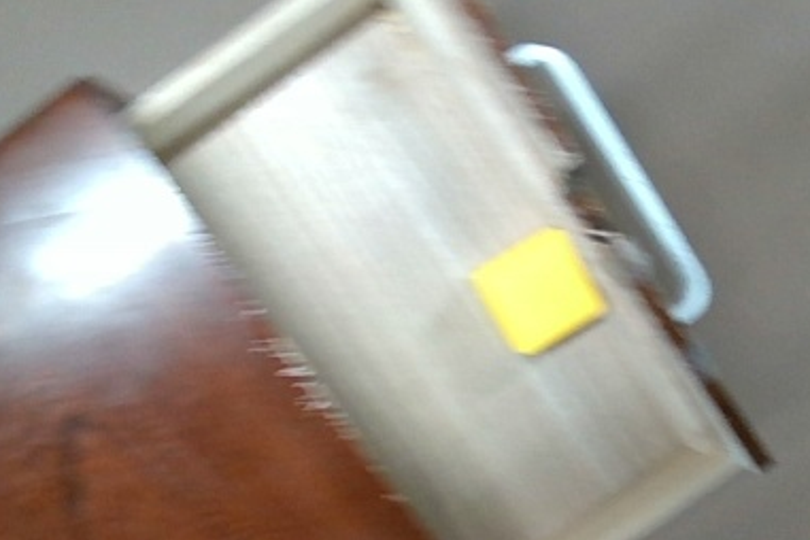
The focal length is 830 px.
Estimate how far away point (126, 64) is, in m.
0.549
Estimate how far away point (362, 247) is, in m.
0.456
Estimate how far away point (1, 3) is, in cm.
54.0
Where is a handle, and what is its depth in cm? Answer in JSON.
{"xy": [619, 183], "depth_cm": 44.0}
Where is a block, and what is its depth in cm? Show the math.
Pixel: (541, 288)
Endpoints: (492, 320), (585, 265)
Span in the image = √((585 − 492)² + (320 − 265)²) = 108 px
True span ≈ 5.6 cm
Depth = focal length × true span / span in the image = 830 × 5.6 / 108 = 43.0 cm
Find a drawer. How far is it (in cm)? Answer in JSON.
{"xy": [377, 226], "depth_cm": 45.5}
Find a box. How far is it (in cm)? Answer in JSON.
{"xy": [58, 434], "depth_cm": 37.2}
